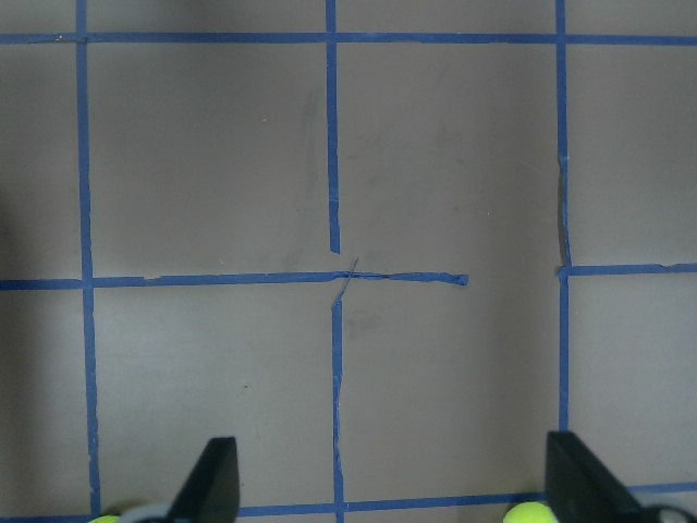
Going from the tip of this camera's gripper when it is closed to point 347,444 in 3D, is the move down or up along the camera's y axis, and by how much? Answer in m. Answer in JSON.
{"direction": "down", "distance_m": 0.126}

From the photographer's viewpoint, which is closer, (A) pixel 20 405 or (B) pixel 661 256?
(A) pixel 20 405

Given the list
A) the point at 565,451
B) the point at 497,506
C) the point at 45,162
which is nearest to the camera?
the point at 565,451

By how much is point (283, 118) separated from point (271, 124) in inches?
0.53

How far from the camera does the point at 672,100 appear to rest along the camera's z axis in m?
0.526

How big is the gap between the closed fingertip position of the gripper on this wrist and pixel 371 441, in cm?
37.5

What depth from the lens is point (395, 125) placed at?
509 millimetres

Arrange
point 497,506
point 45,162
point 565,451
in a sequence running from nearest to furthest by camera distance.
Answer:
1. point 565,451
2. point 45,162
3. point 497,506

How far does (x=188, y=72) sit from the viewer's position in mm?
495

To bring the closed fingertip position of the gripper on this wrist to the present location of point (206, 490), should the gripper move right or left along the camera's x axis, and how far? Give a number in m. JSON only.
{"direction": "left", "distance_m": 0.045}

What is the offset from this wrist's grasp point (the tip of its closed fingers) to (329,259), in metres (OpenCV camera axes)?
(-0.033, -0.061, 0.348)

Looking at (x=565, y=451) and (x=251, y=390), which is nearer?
(x=565, y=451)

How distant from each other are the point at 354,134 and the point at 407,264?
0.463ft

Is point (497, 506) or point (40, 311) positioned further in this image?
point (497, 506)

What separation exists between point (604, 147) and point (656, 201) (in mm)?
79

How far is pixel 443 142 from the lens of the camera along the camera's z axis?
51.3cm

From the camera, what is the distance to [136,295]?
497 millimetres

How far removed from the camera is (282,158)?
19.80 inches

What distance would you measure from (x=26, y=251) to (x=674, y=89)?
26.65 inches

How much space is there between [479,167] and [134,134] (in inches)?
13.57

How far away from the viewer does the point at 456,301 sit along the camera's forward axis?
0.517 meters

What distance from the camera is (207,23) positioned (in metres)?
0.495

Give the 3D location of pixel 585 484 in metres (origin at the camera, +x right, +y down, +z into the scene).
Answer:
(0.056, 0.053, 0.120)

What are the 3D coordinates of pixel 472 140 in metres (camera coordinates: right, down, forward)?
(0.124, -0.125, 0.514)

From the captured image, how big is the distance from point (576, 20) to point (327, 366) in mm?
437

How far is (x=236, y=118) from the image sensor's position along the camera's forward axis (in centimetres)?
49.9

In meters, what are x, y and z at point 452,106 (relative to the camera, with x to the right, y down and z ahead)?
(0.104, -0.159, 0.512)
